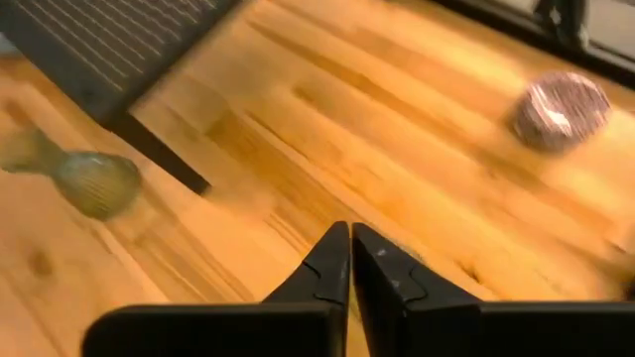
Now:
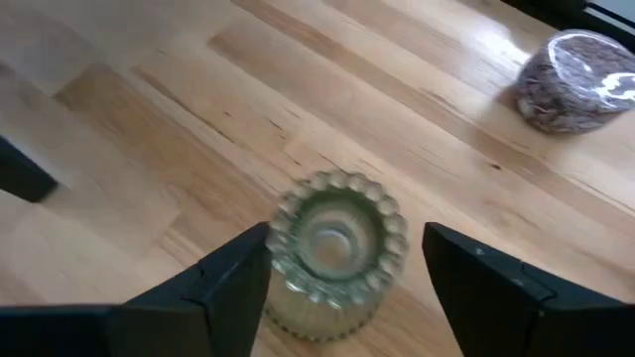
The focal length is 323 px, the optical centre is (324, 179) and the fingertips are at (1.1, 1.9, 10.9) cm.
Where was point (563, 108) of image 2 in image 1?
[541, 134]
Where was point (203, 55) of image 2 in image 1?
[287, 99]
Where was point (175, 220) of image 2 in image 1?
[274, 208]
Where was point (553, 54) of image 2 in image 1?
[534, 94]
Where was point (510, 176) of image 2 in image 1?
[504, 182]
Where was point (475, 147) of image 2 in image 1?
[478, 161]
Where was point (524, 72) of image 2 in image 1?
[516, 105]
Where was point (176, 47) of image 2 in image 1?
[270, 95]
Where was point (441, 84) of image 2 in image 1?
[454, 113]
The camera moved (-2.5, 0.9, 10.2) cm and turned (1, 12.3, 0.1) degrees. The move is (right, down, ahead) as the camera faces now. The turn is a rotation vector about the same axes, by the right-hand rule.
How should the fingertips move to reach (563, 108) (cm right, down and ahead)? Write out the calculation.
Same point in image 1: (541, 134)
Lens distortion: small
Corrected for the turn = (541, 134) rotated by (-1, -12.3, -0.1) degrees = (451, 144)
Disparity in x = 451 − 563 = -112 px
Pixels from centre = 451 − 324 = 127 px
Depth = (focal length × move right − pixels from centre × move ahead) / disparity = (323 × (-2.5) − 127 × 10.2) / (-112) = (-807.5 − 1295.4) / (-112) = -2102.9 / (-112) = 18.8 cm
Right of the camera ≈ 14.1 cm
Down from the camera ≈ -4.2 cm
Offset = (right, down, depth) − fingertips = (14.1, -4.2, 18.8) − (1.1, 1.9, 10.9) = (13.0, -6.1, 7.9) cm
Between the fingers? no
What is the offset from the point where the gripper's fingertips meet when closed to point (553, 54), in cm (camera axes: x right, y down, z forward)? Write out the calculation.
Same point in image 1: (534, 94)
Lens distortion: small
Corrected for the turn = (534, 94) rotated by (-1, -12.3, -0.1) degrees = (446, 108)
Disparity in x = 446 − 553 = -107 px
Pixels from centre = 446 − 324 = 122 px
Depth = (focal length × move right − pixels from centre × move ahead) / disparity = (323 × (-2.5) − 122 × 10.2) / (-107) = (-807.5 − 1244.4) / (-107) = -2051.9 / (-107) = 19.2 cm
Right of the camera ≈ 13.8 cm
Down from the camera ≈ -7.6 cm
Offset = (right, down, depth) − fingertips = (13.8, -7.6, 19.2) − (1.1, 1.9, 10.9) = (12.7, -9.5, 8.3) cm
Between the fingers? no
